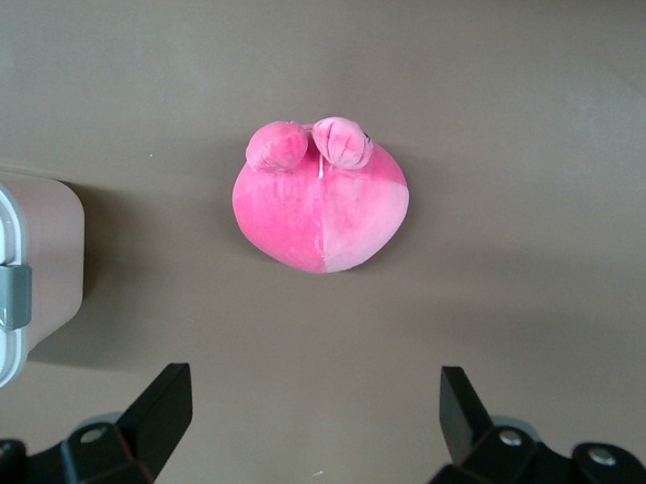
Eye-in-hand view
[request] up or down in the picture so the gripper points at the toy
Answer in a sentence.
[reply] Nudge it up.
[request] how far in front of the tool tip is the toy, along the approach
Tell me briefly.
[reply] Approximately 9.5 inches.
